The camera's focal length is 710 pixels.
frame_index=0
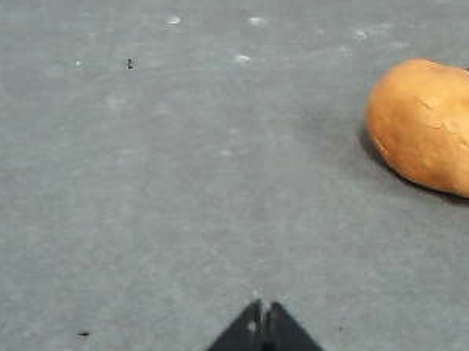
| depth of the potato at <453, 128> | 13.1 inches |
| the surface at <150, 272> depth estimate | 12.1 inches |
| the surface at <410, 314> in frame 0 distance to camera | 11.3 inches |
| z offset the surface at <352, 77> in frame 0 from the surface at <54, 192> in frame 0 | 4.8 inches |
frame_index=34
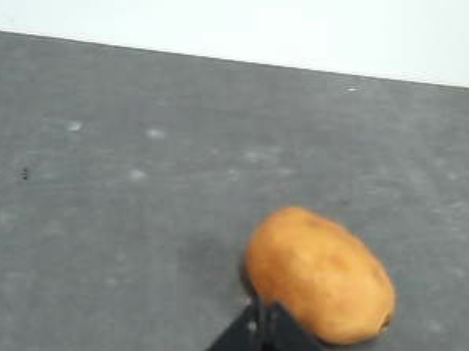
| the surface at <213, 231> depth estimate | 18.7 inches |
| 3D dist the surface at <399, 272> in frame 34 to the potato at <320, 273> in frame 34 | 4.6 inches |
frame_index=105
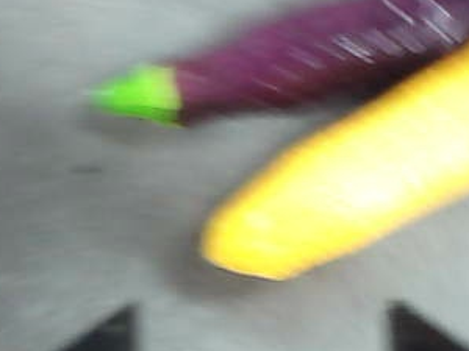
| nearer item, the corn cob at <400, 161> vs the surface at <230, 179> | the corn cob at <400, 161> |
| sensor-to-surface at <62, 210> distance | 10.9 inches |
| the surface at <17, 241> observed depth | 10.9 inches |
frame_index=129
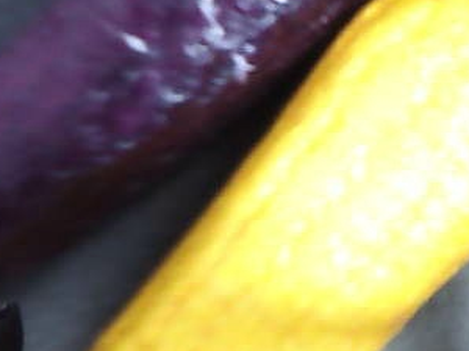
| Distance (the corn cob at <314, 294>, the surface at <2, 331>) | 1.9 inches |
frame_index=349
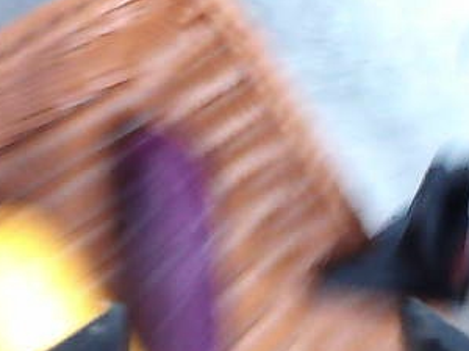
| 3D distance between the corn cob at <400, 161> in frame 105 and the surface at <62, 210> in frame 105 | 5.1 inches |
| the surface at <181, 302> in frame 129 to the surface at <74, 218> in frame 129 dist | 1.1 inches |
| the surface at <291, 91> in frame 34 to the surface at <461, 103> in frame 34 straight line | 7.9 inches |
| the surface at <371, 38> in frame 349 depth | 23.2 inches |
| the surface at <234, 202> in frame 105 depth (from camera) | 9.8 inches |
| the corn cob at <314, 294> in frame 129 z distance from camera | 4.3 inches |
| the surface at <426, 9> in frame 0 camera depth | 22.9 inches |
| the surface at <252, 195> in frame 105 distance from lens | 9.6 inches |
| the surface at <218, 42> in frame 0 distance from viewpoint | 20.2 inches |
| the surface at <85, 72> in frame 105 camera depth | 11.5 inches |
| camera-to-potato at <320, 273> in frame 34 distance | 14.8 inches |
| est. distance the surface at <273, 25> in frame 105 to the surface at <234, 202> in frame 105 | 2.7 inches |
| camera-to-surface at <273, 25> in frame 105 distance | 10.4 inches |
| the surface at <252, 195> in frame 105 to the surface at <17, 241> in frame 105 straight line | 3.8 inches |
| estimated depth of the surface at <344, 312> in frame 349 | 16.1 inches |
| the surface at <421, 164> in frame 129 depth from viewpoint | 4.2 inches |
